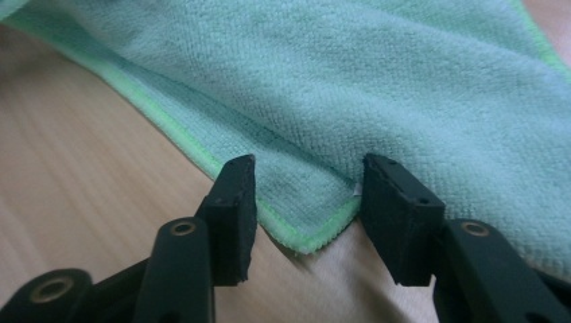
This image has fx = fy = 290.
[request] How far is the cloth @ (310, 238) from me, looking through this camera, in meters?
[reply] 0.09
[request] Say the depth of point (128, 186). Answer in meters.
[reply] 0.12
[request] What's the distance to point (61, 34) from the camera position, in meters?
[reply] 0.14
[request] From the camera's point of view, is point (160, 14) or point (387, 155) farther away?
[reply] point (160, 14)
[request] What distance separates point (117, 167) from the camera, in meters?
[reply] 0.12
